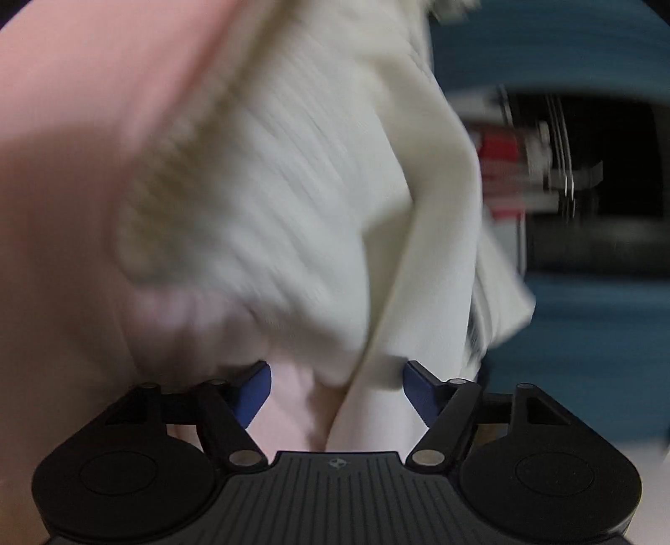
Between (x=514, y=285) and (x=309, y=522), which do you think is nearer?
(x=309, y=522)

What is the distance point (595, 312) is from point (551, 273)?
365 millimetres

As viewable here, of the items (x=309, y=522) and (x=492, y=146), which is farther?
(x=492, y=146)

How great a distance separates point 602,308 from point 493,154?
42.62 inches

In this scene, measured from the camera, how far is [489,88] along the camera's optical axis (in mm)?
1289

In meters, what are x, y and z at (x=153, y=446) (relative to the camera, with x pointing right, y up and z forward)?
(-0.043, -0.036, 0.057)

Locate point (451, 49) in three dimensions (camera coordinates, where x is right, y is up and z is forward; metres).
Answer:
(0.643, 1.361, 1.263)

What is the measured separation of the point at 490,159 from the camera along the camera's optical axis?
1.123 meters

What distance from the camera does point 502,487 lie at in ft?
0.151

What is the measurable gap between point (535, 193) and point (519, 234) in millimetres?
626

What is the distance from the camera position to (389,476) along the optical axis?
2.12 inches

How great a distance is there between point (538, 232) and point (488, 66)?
1.041 meters

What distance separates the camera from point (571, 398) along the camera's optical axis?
58.89 inches

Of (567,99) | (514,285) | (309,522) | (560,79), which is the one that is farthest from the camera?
(567,99)

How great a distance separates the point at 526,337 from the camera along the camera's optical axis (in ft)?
5.190

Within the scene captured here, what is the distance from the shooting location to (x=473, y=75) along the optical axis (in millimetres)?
1288

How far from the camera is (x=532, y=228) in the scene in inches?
62.00
